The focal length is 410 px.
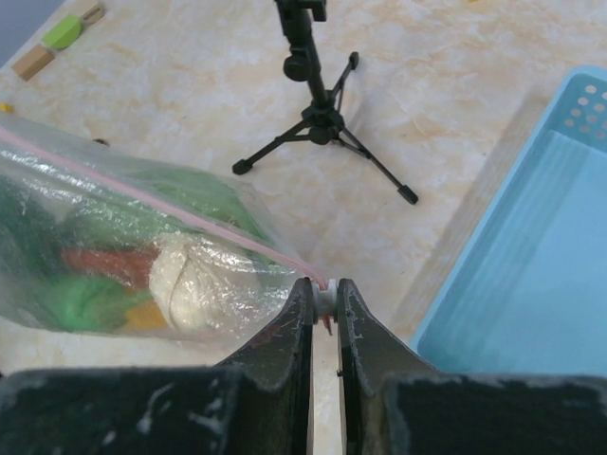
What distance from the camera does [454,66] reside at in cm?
45.2

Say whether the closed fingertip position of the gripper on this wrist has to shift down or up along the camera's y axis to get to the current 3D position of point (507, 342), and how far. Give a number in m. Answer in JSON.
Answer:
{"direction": "down", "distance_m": 0.081}

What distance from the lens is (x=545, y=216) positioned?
1.223 feet

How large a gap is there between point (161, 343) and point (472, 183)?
0.354 meters

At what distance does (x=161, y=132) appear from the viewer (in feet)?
1.682

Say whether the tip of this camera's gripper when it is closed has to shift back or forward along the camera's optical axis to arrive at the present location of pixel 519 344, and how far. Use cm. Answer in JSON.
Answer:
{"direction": "forward", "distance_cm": 19.4}

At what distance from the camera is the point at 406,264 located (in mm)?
392

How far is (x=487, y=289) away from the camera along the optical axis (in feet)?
1.194

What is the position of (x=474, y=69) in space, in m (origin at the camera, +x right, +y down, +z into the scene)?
(0.193, -0.178, 0.445)

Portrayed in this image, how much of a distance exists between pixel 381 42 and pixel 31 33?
1.733 ft

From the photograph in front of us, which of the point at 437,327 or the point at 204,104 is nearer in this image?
the point at 437,327

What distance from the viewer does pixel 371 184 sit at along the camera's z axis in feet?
1.403

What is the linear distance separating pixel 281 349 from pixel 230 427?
0.054 meters

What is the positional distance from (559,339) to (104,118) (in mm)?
567

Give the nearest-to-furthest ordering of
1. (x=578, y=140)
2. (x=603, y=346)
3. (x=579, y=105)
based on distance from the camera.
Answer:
(x=603, y=346) → (x=579, y=105) → (x=578, y=140)

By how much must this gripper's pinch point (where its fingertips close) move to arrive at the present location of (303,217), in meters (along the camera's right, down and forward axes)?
(-0.010, -0.032, 0.285)

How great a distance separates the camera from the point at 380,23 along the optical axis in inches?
19.47

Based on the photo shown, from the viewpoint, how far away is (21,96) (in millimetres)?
586

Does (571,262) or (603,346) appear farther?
(571,262)

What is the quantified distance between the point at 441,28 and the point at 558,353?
37.6 centimetres

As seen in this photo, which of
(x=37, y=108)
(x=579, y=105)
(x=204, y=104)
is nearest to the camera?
(x=579, y=105)

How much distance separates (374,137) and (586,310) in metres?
0.266

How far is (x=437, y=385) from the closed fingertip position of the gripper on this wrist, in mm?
116

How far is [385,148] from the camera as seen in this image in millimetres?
438

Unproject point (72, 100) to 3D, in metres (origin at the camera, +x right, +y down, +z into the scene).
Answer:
(-0.300, -0.166, 0.563)

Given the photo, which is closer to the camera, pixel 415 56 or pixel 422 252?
pixel 422 252

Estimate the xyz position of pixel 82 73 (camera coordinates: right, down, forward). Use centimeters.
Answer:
(-29.4, -20.7, 57.6)
